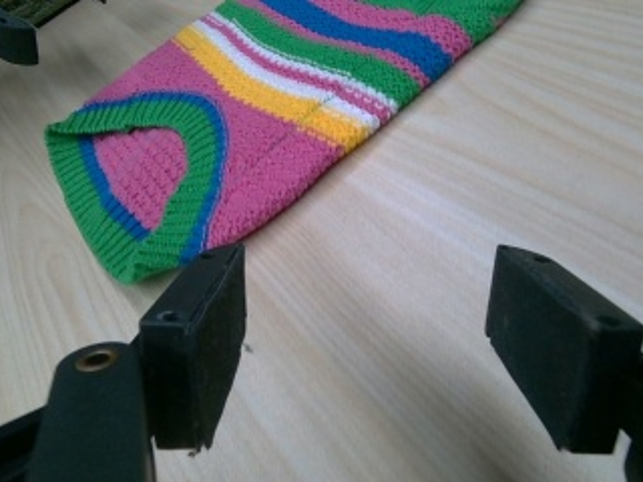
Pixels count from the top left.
(1) From the camera's point of view, which is nearer: the spot at pixel (x=487, y=462) or the sweater @ (x=272, y=111)?
Solution: the spot at pixel (x=487, y=462)
(2) Depth check: is the spot at pixel (x=19, y=392) in front of the spot at pixel (x=406, y=452) from the camera's point of view?
Solution: no
(3) I want to know how far the spot at pixel (x=561, y=111) is from the camera.
Solution: 159 millimetres
(4) Give me the depth of the spot at pixel (x=487, y=85).
Solution: 177 millimetres
(5) Check whether the distance from the camera to the spot at pixel (x=420, y=183) is below 86 millimetres.
Solution: no
(6) Tell me the distance from the camera to the spot at pixel (x=537, y=47).
Solution: 179 millimetres
